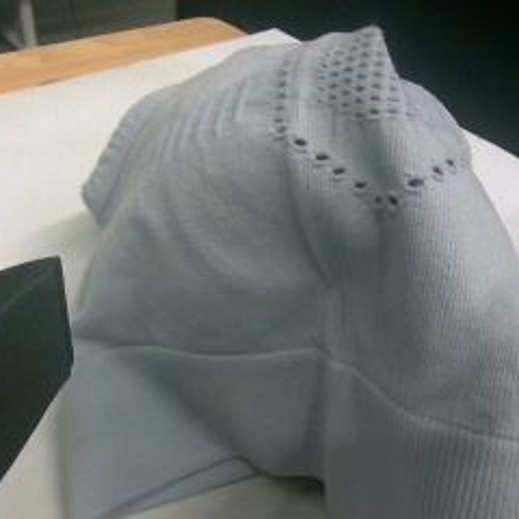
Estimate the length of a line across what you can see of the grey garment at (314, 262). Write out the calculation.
Actual size ≈ 14.2 cm
Endpoints: (314, 42), (314, 476)
Size in the image = 476 - 42 = 434 px
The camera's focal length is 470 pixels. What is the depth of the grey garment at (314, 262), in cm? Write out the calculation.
Distance from the camera = focal length * actual size / size in the image = 470 * 14.2 / 434 = 15.4 cm
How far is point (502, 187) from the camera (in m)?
0.37
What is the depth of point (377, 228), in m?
0.12
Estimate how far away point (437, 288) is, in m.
0.11
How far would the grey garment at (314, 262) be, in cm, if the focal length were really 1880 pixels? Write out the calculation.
Distance from the camera = focal length * actual size / size in the image = 1880 * 14.2 / 434 = 61.5 cm
